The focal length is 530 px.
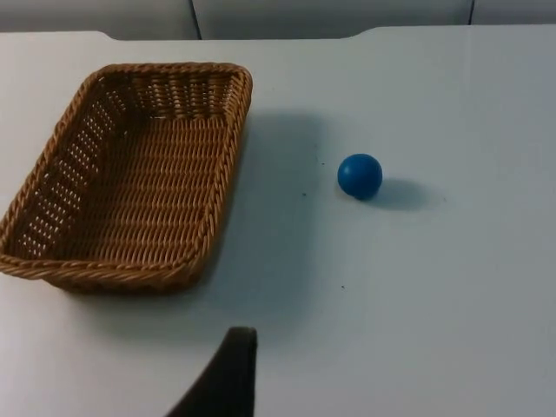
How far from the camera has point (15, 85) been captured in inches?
28.34

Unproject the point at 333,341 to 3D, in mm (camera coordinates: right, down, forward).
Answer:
(45, 95, 424)

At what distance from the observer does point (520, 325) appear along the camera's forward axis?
415mm

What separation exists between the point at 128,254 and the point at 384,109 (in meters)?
0.324

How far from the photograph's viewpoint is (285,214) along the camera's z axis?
0.518 m

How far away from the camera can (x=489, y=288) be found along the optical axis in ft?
1.441

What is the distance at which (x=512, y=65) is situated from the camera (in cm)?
63.0

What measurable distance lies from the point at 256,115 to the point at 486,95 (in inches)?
10.27

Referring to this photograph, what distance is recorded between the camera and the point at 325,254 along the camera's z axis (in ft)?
1.578

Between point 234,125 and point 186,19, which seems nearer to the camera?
point 234,125

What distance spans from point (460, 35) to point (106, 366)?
573 millimetres

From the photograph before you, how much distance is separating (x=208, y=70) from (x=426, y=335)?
0.362 metres

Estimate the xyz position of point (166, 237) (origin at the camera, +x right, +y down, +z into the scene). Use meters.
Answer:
(-0.106, 0.013, 0.506)

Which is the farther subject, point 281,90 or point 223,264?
point 281,90

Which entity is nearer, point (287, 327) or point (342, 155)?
point (287, 327)

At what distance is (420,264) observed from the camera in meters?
0.462

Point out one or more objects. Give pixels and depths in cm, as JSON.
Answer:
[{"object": "ball", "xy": [360, 175], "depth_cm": 49.6}]

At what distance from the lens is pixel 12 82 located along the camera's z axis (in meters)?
0.724
